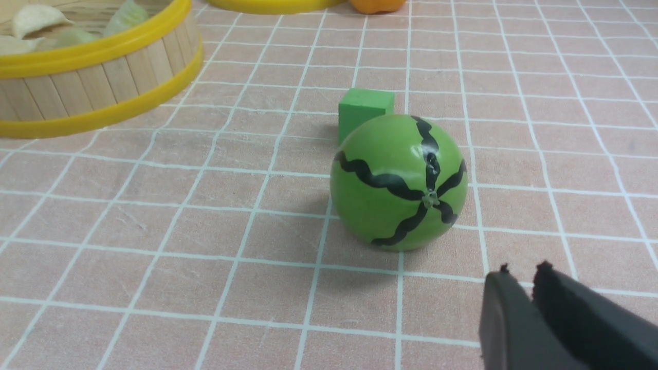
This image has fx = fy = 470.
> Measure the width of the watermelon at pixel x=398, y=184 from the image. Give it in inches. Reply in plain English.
The breadth of the watermelon at pixel x=398, y=184 is about 3.0 in.
